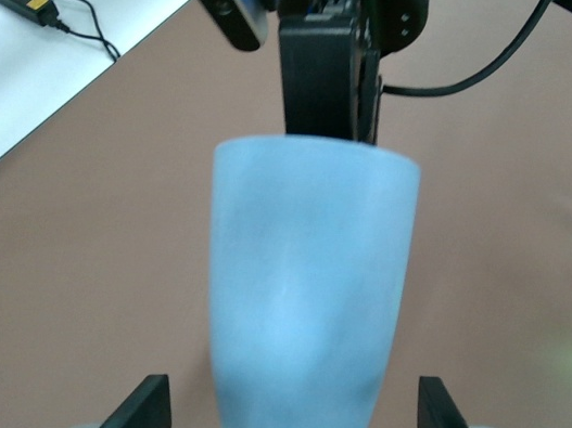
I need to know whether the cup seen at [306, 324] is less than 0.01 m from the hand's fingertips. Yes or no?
no
